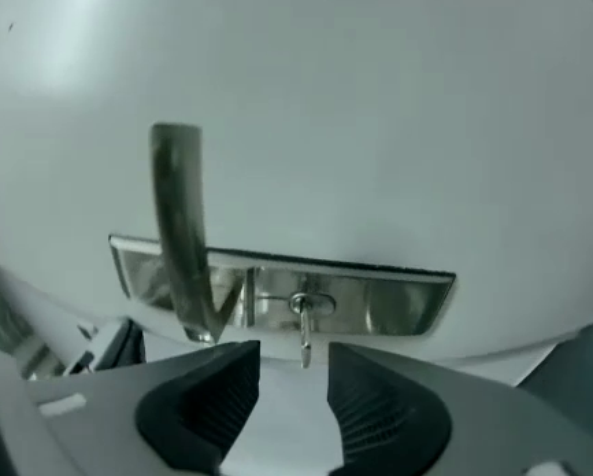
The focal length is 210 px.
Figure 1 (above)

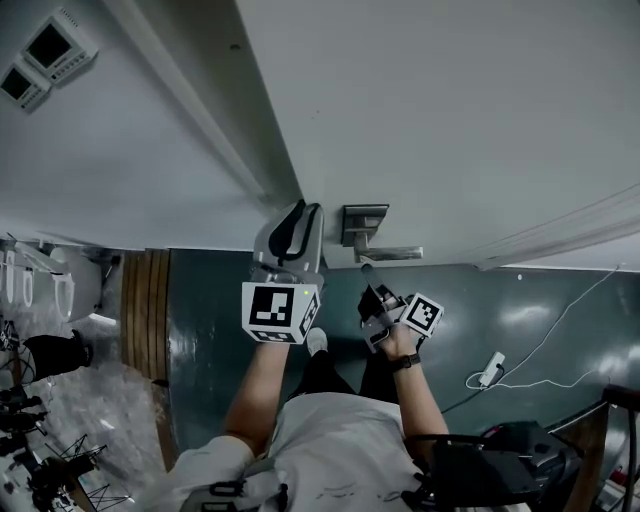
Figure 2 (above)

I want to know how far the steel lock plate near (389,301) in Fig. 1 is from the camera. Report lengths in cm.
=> ~18.1cm
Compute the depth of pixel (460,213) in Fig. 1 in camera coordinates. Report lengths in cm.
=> ~15.3cm
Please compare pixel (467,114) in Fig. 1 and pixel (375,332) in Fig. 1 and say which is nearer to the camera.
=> pixel (467,114) in Fig. 1
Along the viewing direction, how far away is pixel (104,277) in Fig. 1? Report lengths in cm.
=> ~19.3cm
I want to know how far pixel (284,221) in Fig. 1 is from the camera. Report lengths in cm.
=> ~16.0cm
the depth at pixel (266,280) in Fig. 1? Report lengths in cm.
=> ~17.2cm
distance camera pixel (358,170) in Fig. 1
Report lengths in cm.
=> ~14.3cm
